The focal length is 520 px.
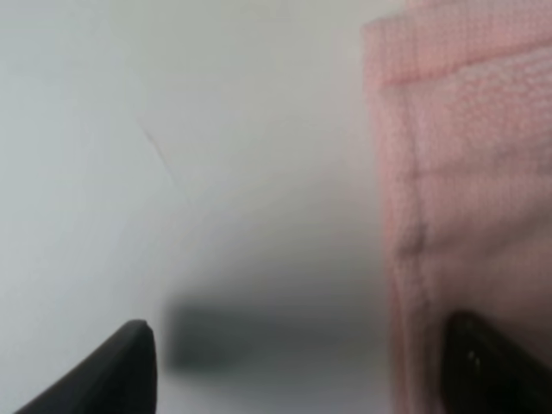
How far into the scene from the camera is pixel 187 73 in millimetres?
106

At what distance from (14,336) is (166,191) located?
0.049 meters

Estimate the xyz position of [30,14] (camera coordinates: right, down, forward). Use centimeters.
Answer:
(-4.9, -3.8, 10.6)

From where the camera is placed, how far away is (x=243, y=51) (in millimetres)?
105

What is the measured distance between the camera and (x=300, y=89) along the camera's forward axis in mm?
106

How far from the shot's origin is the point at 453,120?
0.331ft

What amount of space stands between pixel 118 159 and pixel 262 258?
37 mm

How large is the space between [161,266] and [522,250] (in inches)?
2.93

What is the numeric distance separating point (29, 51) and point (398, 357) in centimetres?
9.9

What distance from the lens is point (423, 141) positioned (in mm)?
102

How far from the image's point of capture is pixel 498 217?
10.2cm

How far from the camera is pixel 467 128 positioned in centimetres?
10.0

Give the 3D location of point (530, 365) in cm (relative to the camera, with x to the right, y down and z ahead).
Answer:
(4.2, 2.6, 8.6)

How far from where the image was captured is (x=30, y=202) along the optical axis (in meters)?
0.113

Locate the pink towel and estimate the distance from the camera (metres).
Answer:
(466,172), 0.102 metres
